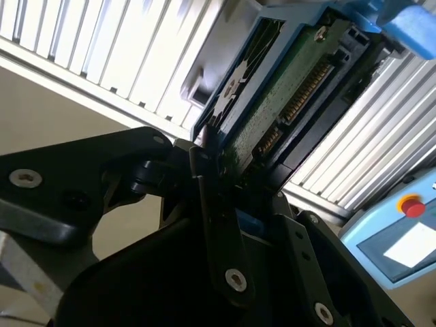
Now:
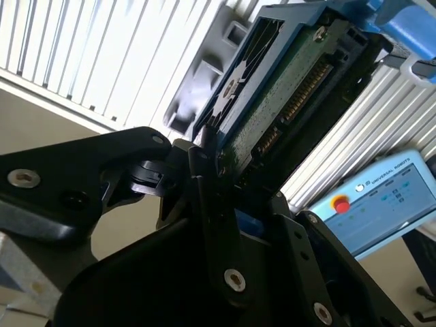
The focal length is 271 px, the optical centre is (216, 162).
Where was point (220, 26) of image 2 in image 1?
out of view
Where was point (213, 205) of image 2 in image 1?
on the gripper
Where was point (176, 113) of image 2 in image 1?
[200, 82]
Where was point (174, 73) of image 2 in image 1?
[197, 23]
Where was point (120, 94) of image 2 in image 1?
[121, 55]
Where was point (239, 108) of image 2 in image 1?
moved
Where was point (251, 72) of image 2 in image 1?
moved
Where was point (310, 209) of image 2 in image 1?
[369, 213]
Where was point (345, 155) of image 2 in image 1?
[417, 142]
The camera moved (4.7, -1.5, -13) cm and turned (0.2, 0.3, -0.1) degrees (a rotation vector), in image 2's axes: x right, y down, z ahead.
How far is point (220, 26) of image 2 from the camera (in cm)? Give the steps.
Match in image 1: out of view, so can't triangulate
Depth ≈ 40.9 cm
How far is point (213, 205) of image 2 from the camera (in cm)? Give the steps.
Match in image 1: it moves with the camera, so can't triangulate
Depth ≈ 9.0 cm
